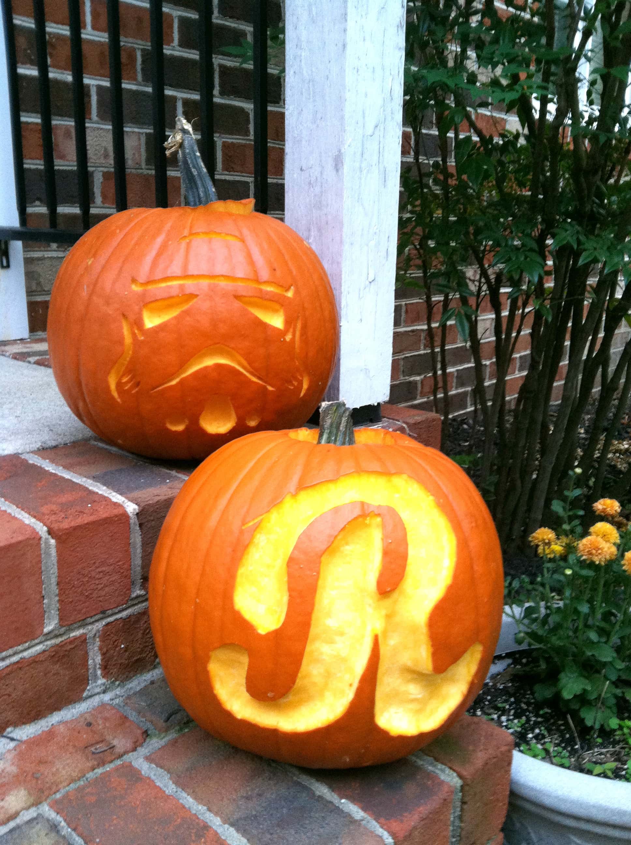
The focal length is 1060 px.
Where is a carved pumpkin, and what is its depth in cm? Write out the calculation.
Pixel: (327, 596)
Edge pixels: (150, 611), (502, 581)
Apparent span = √((502 - 150)² + (611 - 581)²) = 353 px
Actual span ≈ 30.1 cm
Distance = focal length × actual span / apparent span = 1060 × 30.1 / 353 = 90.4 cm
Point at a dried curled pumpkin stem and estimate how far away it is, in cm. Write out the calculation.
Pixel: (191, 166)
Edge pixels: (176, 117), (203, 204)
Apparent span = √((203 - 176)² + (204 - 117)²) = 91 px
Actual span ≈ 10.2 cm
Distance = focal length × actual span / apparent span = 1060 × 10.2 / 91 = 118.8 cm
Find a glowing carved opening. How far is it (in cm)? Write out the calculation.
Pixel: (350, 612)
Edge pixels: (328, 723), (376, 472)
Apparent span = √((376 - 328)² + (723 - 472)²) = 256 px
Actual span ≈ 21.6 cm
Distance = focal length × actual span / apparent span = 1060 × 21.6 / 256 = 89.4 cm
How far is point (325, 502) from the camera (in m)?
0.898
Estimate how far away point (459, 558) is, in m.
0.910
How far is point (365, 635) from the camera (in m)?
0.880
